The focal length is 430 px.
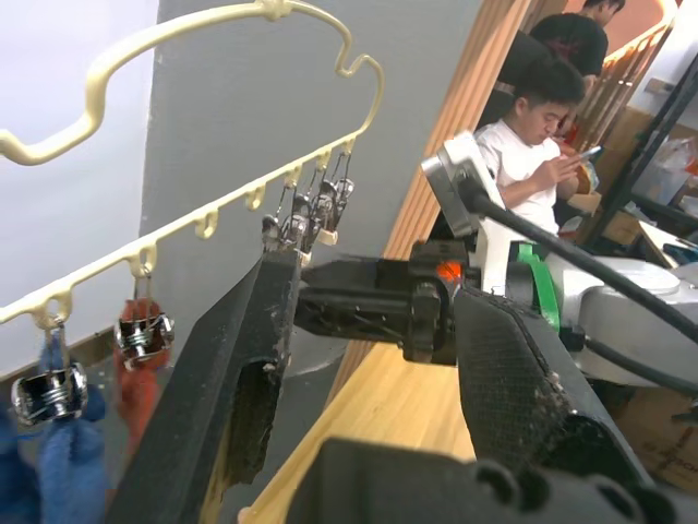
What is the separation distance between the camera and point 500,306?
0.086 meters

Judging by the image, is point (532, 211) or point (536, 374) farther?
point (532, 211)

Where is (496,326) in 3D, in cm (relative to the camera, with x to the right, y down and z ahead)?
(2.9, 1.2, 8.3)

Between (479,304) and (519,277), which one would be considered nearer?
(479,304)

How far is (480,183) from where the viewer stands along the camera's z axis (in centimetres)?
17.1

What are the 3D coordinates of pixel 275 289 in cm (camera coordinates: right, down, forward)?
(-1.3, 0.5, 7.8)

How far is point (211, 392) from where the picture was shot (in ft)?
0.195

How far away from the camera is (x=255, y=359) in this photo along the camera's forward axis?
0.210ft

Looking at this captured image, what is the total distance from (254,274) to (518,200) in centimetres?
113.1

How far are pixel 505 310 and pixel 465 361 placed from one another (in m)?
0.016

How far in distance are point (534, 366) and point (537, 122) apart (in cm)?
112.4

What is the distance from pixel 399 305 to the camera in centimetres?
18.5

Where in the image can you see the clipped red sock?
[136, 366]

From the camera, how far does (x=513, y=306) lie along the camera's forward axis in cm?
8.5

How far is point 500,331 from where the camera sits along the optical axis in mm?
81

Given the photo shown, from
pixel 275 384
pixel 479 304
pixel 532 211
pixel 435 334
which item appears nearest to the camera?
pixel 275 384

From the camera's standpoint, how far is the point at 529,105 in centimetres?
103.0

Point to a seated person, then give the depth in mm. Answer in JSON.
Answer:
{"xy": [544, 121], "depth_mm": 1041}
